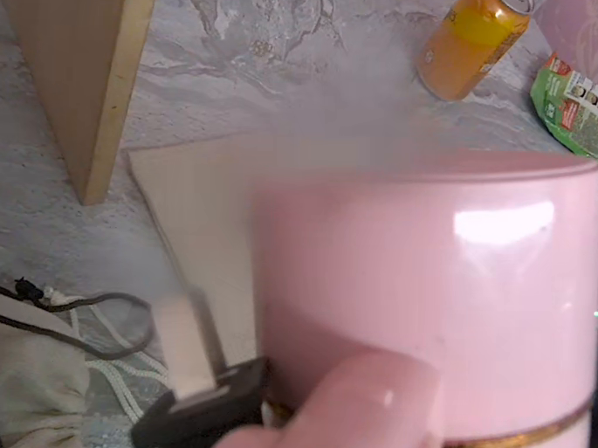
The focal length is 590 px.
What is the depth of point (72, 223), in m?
0.37
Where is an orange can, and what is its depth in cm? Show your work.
Location: (487, 20)
Edges: (449, 10), (501, 56)
Apparent span = sqrt((501 - 449)^2 + (56 - 10)^2) = 69 px
Real span ≈ 6.2 cm
Distance from the camera = focal length * real span / apparent span = 590 * 6.2 / 69 = 53.0 cm
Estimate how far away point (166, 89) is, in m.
0.45
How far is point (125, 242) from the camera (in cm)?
38.5
